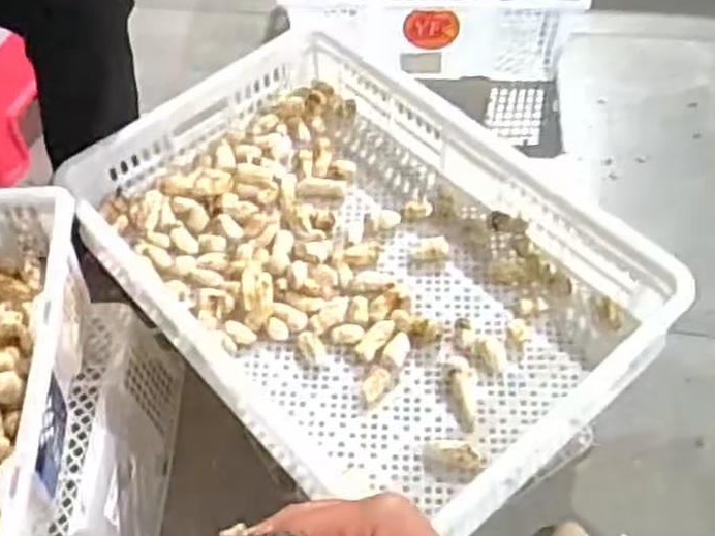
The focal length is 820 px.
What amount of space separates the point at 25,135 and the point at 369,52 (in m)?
0.582

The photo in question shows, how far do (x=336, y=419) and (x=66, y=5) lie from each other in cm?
56.3

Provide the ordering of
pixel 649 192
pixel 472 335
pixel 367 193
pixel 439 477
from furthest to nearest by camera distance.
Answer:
pixel 649 192 > pixel 367 193 > pixel 472 335 > pixel 439 477

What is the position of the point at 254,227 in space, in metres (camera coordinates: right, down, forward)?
(-0.125, -0.049, 0.992)

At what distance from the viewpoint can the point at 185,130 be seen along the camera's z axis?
1048 millimetres

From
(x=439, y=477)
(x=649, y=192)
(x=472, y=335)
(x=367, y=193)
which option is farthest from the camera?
(x=649, y=192)

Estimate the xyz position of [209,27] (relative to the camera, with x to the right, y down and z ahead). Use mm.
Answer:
(-280, -453, 1538)

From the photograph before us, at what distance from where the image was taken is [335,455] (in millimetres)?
821

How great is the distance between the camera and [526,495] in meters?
1.011

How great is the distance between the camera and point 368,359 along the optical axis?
88.5 cm

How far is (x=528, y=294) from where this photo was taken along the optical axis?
93.2 centimetres

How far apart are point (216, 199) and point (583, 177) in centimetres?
62.3

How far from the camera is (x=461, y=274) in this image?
0.962 metres

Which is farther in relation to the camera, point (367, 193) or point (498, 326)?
point (367, 193)

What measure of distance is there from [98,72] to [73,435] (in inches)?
16.49

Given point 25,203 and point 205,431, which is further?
point 205,431

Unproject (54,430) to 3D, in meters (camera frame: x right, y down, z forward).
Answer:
(-0.300, 0.161, 0.797)

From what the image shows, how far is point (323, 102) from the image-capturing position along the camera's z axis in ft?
3.650

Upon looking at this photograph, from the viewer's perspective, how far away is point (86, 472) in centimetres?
83.2

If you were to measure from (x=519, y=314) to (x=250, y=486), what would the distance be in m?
0.405

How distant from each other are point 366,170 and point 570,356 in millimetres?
358

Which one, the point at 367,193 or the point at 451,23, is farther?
the point at 451,23

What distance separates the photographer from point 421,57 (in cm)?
136.8
